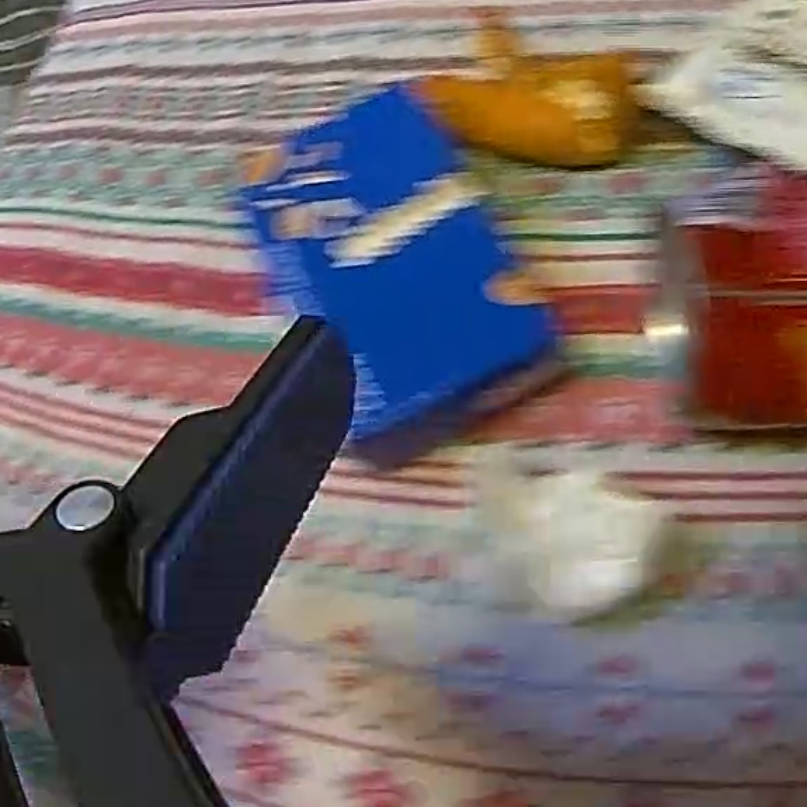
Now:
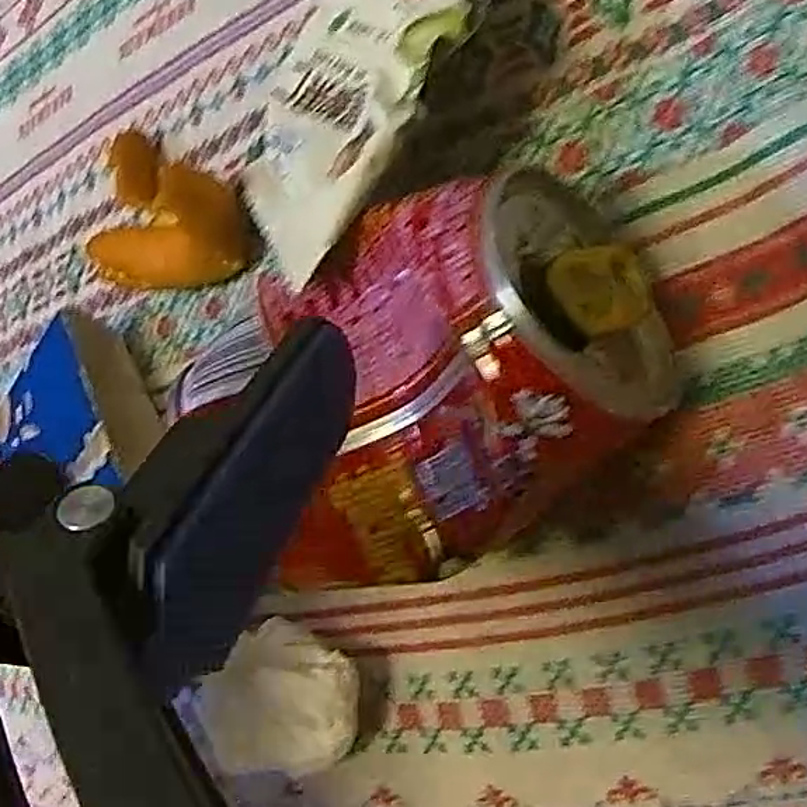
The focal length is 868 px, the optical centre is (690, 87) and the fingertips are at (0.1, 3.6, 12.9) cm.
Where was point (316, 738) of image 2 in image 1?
[612, 577]
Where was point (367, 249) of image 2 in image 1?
out of view
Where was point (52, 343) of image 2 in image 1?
[354, 129]
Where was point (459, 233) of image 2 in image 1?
out of view
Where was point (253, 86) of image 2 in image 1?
[657, 29]
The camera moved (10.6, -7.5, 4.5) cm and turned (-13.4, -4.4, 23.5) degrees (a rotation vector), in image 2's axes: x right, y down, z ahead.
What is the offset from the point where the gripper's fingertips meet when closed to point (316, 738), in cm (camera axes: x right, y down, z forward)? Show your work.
Same point in image 1: (612, 577)
Lens distortion: too large to triangulate
Depth by eye ~ 12.9 cm
Right of the camera ~ -7.8 cm
Down from the camera ~ 13.5 cm
From the fingertips = (right, down, depth) - fingertips = (-7.8, 13.5, 12.9) - (0.1, 3.6, 12.9) = (-7.9, 9.9, 0.0) cm
Is that point where the fingertips would close? no
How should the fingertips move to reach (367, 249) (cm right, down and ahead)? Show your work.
Same point in image 1: out of view, so can't triangulate
Depth by eye ~ 13.9 cm
Right of the camera ~ -5.5 cm
Down from the camera ~ 2.8 cm
From the fingertips = (right, down, depth) - fingertips = (-5.5, 2.8, 13.9) - (0.1, 3.6, 12.9) = (-5.6, -0.8, 1.0) cm
Is that point where the fingertips would close? no
